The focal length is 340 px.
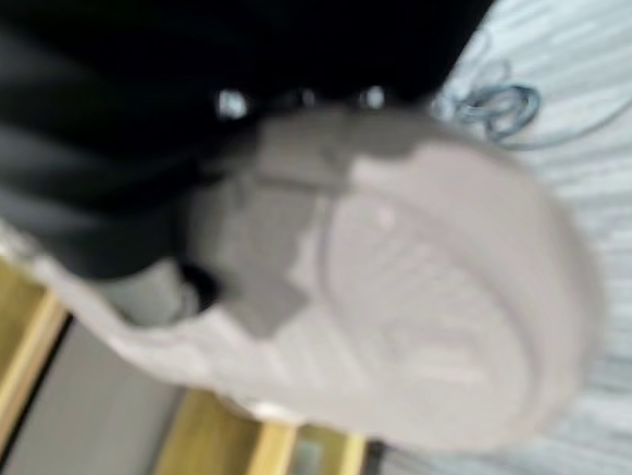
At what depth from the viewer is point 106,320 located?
99 millimetres

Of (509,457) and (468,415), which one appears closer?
(468,415)

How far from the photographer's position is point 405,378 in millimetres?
84

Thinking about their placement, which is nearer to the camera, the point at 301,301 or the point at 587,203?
the point at 301,301

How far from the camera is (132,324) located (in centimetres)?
9.2

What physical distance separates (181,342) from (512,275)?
0.086 metres

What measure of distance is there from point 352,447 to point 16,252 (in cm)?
64.4

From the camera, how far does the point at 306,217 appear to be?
7.2 centimetres

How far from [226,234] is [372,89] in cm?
4.6

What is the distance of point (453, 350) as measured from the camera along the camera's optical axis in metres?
0.077

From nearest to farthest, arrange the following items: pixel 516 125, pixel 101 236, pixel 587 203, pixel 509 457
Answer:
pixel 101 236, pixel 509 457, pixel 587 203, pixel 516 125

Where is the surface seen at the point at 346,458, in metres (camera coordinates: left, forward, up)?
(-0.055, 0.600, -0.396)

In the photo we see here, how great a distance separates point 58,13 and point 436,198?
63 millimetres

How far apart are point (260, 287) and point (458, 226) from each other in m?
0.046

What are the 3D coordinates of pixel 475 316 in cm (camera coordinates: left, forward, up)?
(-3.4, 7.3, -1.7)

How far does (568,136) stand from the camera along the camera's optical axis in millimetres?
789

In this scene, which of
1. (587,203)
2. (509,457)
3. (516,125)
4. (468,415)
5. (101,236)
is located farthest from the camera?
(516,125)

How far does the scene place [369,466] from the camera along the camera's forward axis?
652 millimetres

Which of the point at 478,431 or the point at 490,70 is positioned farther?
the point at 490,70

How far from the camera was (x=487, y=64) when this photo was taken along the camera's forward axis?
3.592 feet

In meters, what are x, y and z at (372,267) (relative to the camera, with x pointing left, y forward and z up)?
(-0.012, 0.073, -0.006)

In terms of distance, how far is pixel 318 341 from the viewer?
0.280ft

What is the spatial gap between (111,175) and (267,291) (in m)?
0.041
